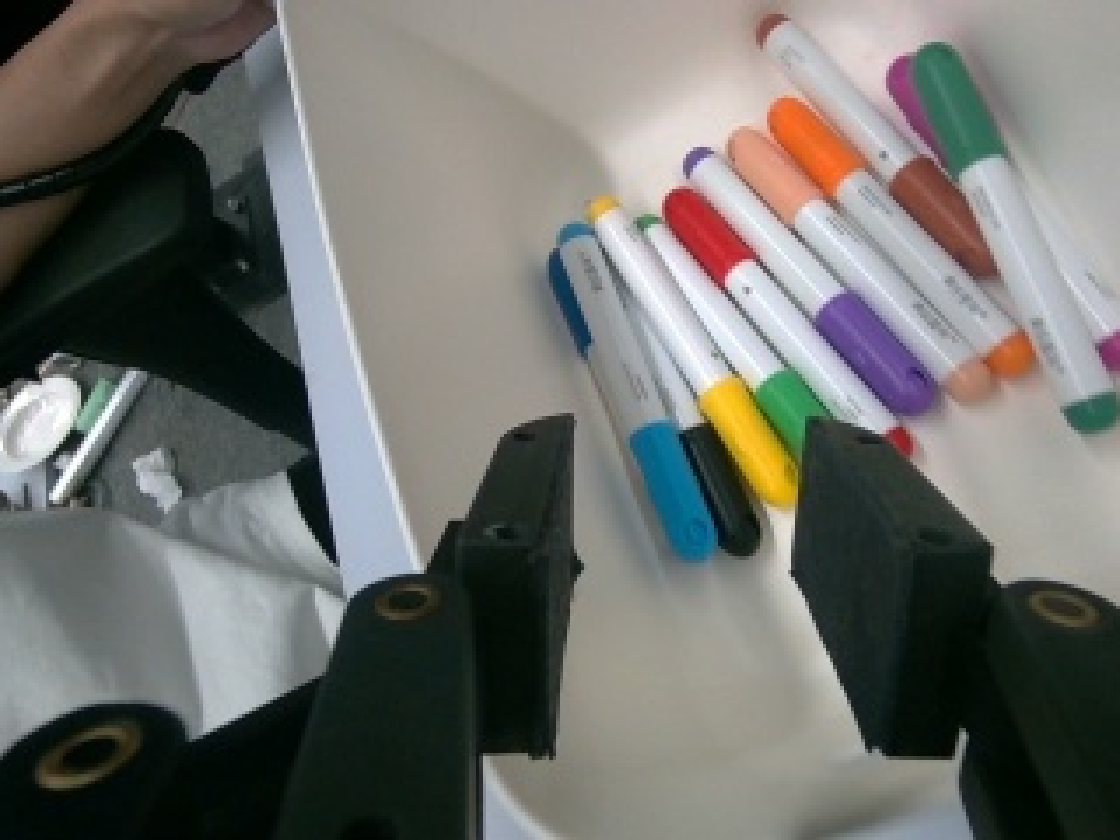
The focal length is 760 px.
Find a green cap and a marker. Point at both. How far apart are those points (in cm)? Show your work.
Green cap: at (964, 131), depth: about 23.9 cm
Marker: at (1079, 376), depth: about 22.0 cm
Gap across the image: about 8.2 cm
Depth gap = 23.9 - 22.0 = 1.9 cm
Total distance = sqrt(gap across the image^2 + depth gap^2) = sqrt(8.2^2 + 1.9^2) = 8.4 cm
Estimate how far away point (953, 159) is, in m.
0.24
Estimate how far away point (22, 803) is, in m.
0.05
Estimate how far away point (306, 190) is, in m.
0.40
